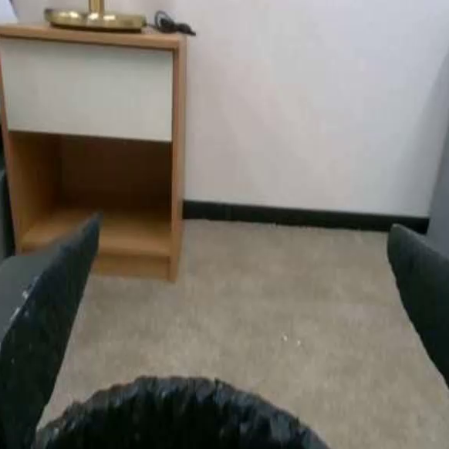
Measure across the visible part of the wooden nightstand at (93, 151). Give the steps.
Real size ~ 40.4 cm
Opposite edges: (5, 150), (183, 154)
Apparent size = sqrt((183 - 5)**2 + (154 - 150)**2) = 178 px
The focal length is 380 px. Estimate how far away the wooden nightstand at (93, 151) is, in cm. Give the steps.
Distance from the camera = focal length * real size / apparent size = 380 * 40.4 / 178 = 86.2 cm
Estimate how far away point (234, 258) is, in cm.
108.8
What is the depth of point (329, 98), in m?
1.16
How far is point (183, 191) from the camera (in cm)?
123.0
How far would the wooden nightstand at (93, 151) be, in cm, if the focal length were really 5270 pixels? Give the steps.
Distance from the camera = focal length * real size / apparent size = 5270 * 40.4 / 178 = 1196.1 cm
